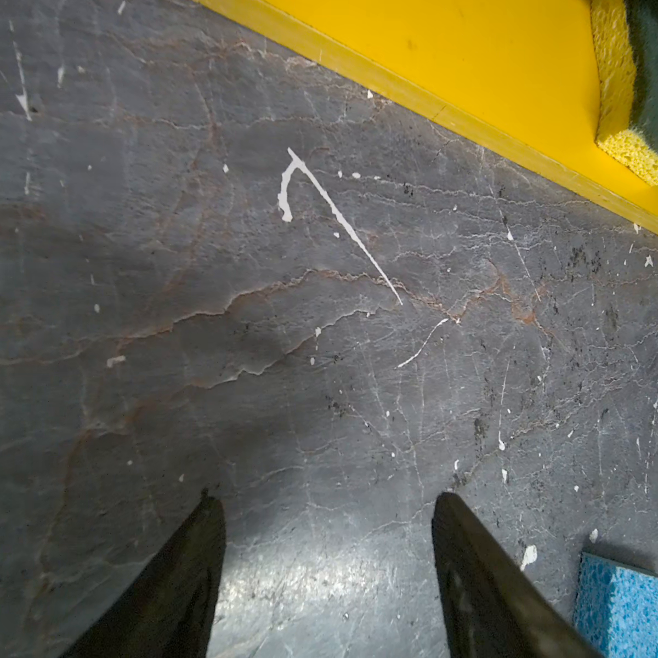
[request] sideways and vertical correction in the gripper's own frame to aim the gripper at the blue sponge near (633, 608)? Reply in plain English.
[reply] The in-plane displacement from the gripper axis to the blue sponge near (633, 608) amounts to 145 mm to the right and 110 mm down.
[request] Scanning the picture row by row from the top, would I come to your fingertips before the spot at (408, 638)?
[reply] Yes.
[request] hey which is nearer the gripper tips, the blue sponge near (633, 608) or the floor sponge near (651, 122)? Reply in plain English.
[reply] Of the blue sponge near (633, 608) and the floor sponge near (651, 122), the one the claw is nearest to is the blue sponge.
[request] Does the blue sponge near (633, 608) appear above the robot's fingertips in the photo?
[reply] No.
